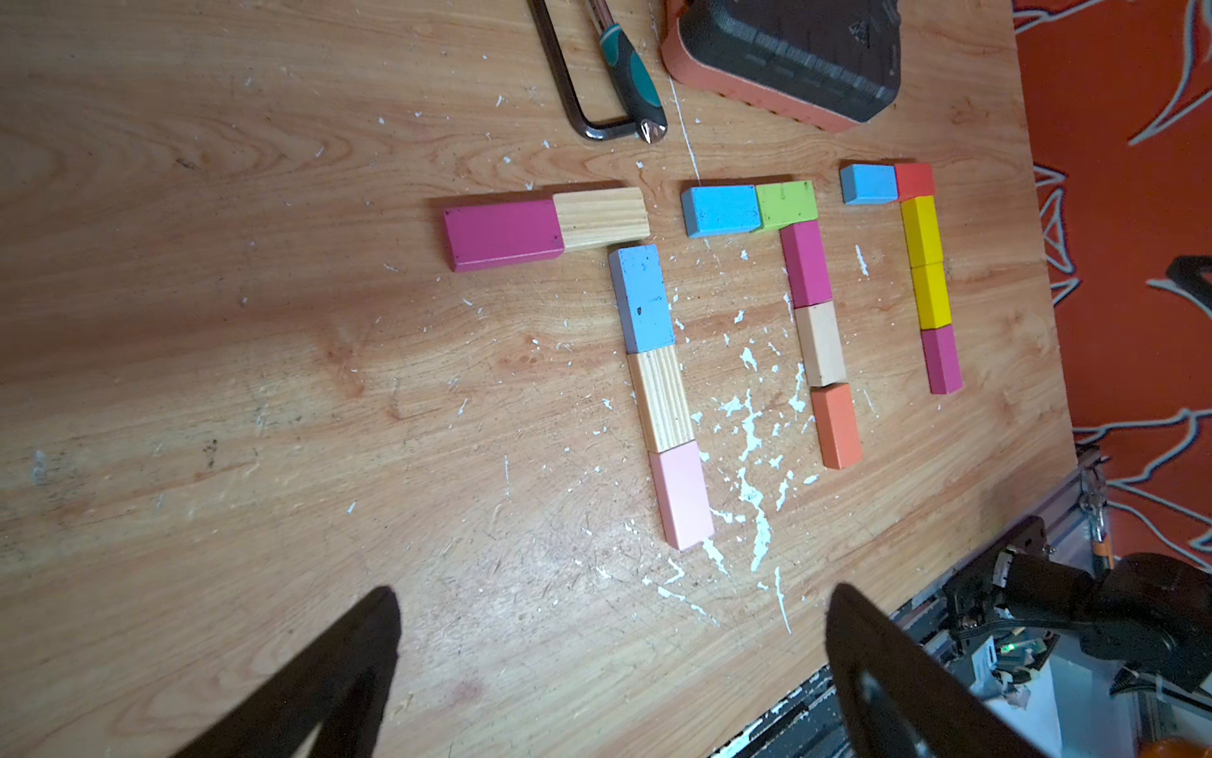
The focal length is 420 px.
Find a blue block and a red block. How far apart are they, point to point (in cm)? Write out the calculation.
Blue block: pixel (637, 277), depth: about 26.1 cm
Red block: pixel (915, 175), depth: about 40.7 cm
Gap across the image: about 30.1 cm
Depth gap = 40.7 - 26.1 = 14.6 cm
Total distance = sqrt(gap across the image^2 + depth gap^2) = sqrt(30.1^2 + 14.6^2) = 33.5 cm
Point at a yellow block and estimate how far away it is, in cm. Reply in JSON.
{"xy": [919, 216], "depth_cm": 40.2}
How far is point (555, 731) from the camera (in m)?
0.24
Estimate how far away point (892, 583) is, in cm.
37.7
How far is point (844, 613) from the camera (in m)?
0.09
